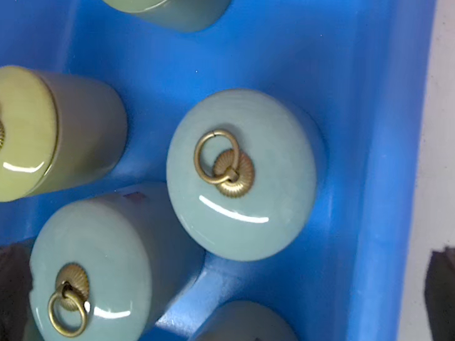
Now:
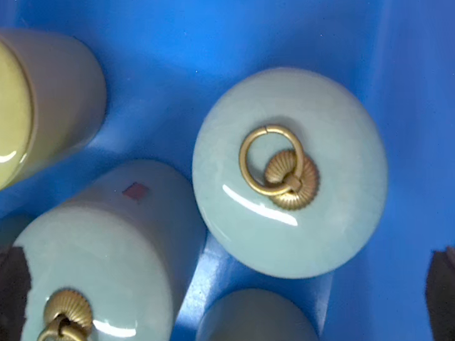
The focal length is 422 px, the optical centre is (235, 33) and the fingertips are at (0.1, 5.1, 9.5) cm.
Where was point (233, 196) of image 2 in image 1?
[191, 187]
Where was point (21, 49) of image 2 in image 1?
[54, 84]
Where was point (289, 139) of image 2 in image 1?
[230, 140]
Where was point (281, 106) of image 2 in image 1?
[225, 116]
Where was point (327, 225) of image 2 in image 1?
[262, 211]
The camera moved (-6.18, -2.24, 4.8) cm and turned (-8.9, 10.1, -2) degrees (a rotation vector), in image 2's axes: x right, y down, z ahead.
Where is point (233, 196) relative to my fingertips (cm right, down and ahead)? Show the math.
Same point in image 1: (191, 187)
Lens distortion: small
Without the rotation = (191, 187) rotated by (8.9, -10.1, 2) degrees = (113, 117)
Disparity in x = 113 - 233 = -120 px
Pixels from centre = 113 - 235 = -122 px
Depth = (focal length × move right - pixels from centre × move ahead) / disparity = (422 × (-6.18) - (-122) × 4.8) / (-120) = (-2607.96 - (-585.6)) / (-120) = -2022.36 / (-120) = 16.9 cm
Right of the camera ≈ -0.1 cm
Down from the camera ≈ 6.1 cm
From the fingertips = (right, down, depth) - fingertips = (-0.1, 6.1, 16.9) - (0.1, 5.1, 9.5) = (-0.2, 1.0, 7.4) cm
Between the fingers? no
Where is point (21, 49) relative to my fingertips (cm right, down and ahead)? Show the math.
Same point in image 1: (54, 84)
Lens distortion: small
Without the rotation = (54, 84) rotated by (8.9, -10.1, 2) degrees = (-42, 12)
Disparity in x = -42 - 21 = -63 px
Pixels from centre = -42 - 235 = -277 px
Depth = (focal length × move right - pixels from centre × move ahead) / disparity = (422 × (-6.18) - (-277) × 4.8) / (-63) = (-2607.96 - (-1329.6)) / (-63) = -1278.36 / (-63) = 20.3 cm
Right of the camera = (x - centre x) × depth / focal length = (21 - 235) × 20.3 / 422 = -10.3 cm
Down from the camera = (y - centre y) × depth / focal length = (49 - 33) × 20.3 / 422 = 0.8 cm
From the fingertips = (right, down, depth) - fingertips = (-10.3, 0.8, 20.3) - (0.1, 5.1, 9.5) = (-10.4, -4.3, 10.8) cm
Between the fingers? no
